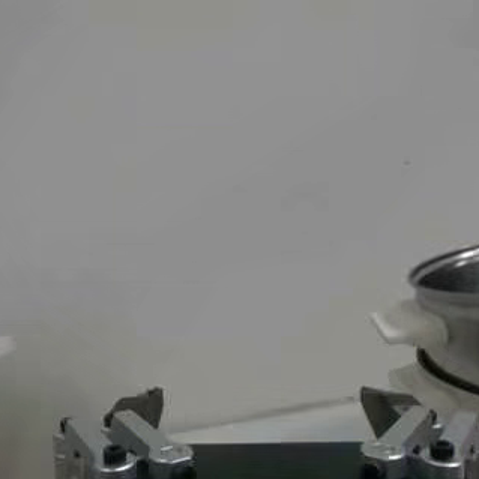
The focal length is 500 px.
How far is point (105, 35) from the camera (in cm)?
68.7
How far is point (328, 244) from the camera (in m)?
0.702
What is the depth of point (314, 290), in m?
0.713
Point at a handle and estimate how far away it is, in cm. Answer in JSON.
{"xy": [407, 325], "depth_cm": 38.5}
